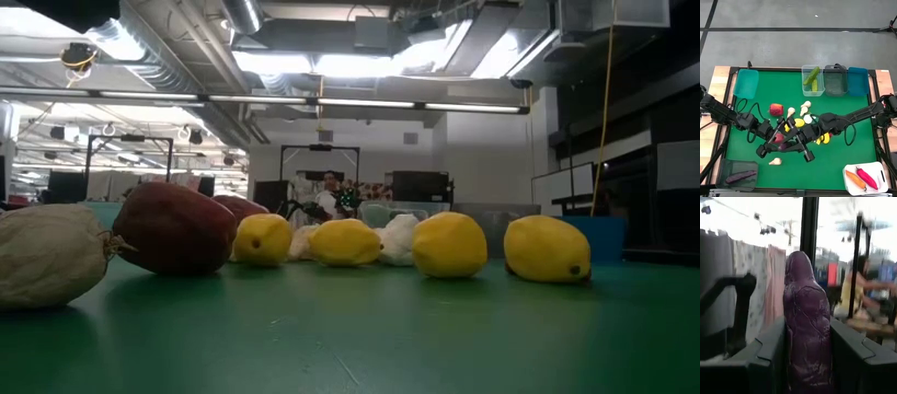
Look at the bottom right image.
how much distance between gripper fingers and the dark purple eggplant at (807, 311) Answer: It's 2.1 cm.
